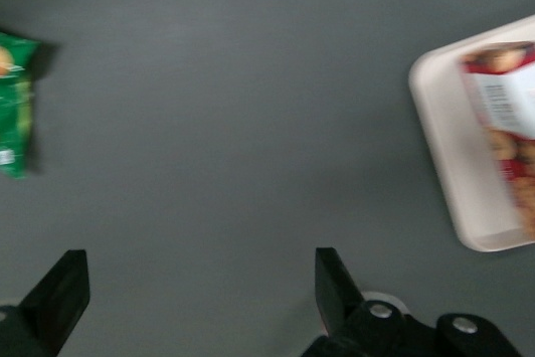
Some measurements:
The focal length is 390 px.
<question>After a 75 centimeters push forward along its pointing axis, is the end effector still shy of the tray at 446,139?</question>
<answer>No.</answer>
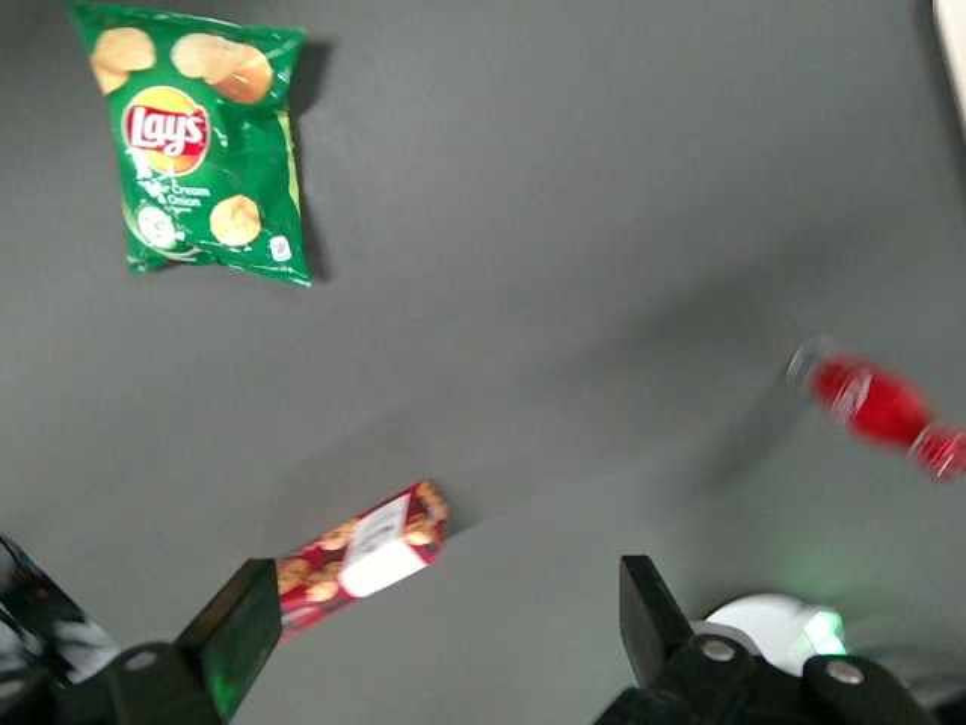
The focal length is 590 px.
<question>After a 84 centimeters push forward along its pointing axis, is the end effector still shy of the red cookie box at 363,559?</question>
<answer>No.</answer>
